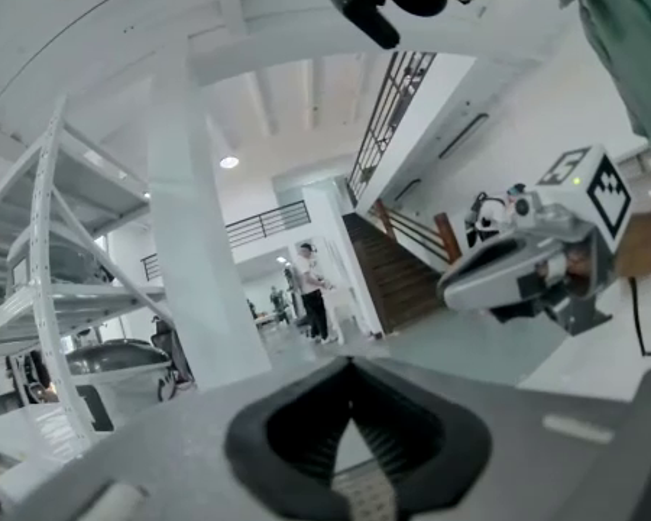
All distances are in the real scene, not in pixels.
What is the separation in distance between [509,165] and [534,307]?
4.050m

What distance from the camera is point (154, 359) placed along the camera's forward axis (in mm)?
669

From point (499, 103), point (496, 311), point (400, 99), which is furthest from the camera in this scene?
point (400, 99)

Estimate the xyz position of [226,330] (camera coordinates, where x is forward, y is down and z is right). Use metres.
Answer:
(0.736, 0.252, -0.356)

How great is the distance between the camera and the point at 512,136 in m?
2.408

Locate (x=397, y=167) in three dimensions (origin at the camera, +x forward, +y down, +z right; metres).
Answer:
(3.920, -1.834, 1.391)

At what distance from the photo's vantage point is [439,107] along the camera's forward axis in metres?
2.321

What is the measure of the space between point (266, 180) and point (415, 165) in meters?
4.523

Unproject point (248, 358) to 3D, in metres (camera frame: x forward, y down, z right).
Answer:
(0.768, 0.368, -0.293)

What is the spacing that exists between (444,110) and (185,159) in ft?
10.414

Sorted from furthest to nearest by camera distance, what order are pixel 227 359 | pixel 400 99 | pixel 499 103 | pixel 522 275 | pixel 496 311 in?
pixel 400 99
pixel 499 103
pixel 227 359
pixel 496 311
pixel 522 275

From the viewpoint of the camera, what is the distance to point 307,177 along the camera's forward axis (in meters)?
6.776

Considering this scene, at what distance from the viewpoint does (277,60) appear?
44.67 inches

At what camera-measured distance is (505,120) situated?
2.405 meters

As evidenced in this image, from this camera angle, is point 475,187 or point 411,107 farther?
point 475,187

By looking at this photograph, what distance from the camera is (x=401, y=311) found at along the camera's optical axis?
305.8cm

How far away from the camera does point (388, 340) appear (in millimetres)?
2651

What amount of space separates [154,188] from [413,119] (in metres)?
3.567

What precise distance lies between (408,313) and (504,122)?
341.6 cm

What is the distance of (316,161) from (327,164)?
39.7 cm

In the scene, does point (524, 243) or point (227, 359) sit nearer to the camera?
point (524, 243)

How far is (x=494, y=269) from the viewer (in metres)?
0.149

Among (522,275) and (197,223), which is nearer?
(522,275)
